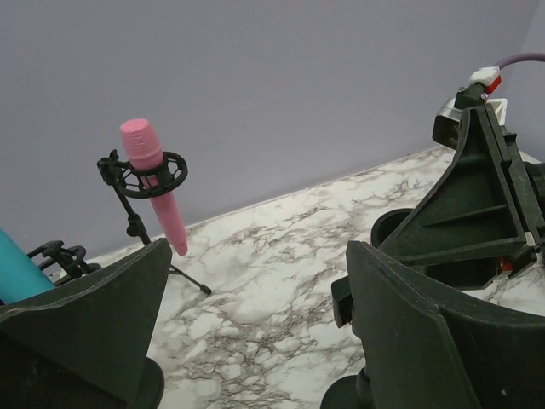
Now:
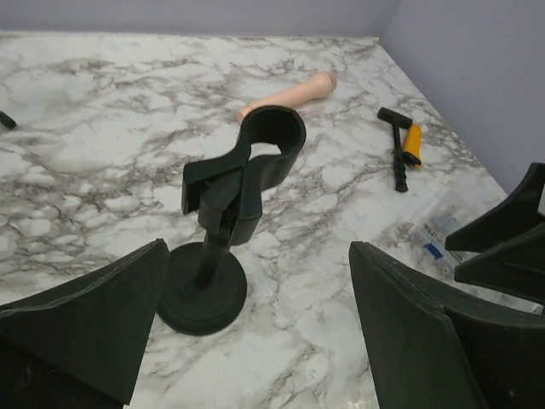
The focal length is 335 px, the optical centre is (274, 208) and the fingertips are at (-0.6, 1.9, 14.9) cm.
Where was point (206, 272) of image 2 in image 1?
[364, 406]
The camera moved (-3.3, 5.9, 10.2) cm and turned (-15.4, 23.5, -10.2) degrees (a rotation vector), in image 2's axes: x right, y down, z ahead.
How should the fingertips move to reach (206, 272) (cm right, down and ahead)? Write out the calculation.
Same point in image 1: (364, 406)
Lens distortion: small, but there's too little parallax to triangulate reliably
Estimated depth ≈ 34.6 cm
Right of the camera = (x - centre x) × depth / focal length = (206 - 274) × 34.6 / 335 = -7.0 cm
Down from the camera = (y - centre y) × depth / focal length = (272 - 208) × 34.6 / 335 = 6.6 cm
From the fingertips = (right, down, depth) - fingertips = (-7.0, 6.6, 34.6) - (-0.6, 1.9, 14.9) = (-6.4, 4.7, 19.7) cm
Between the fingers? no
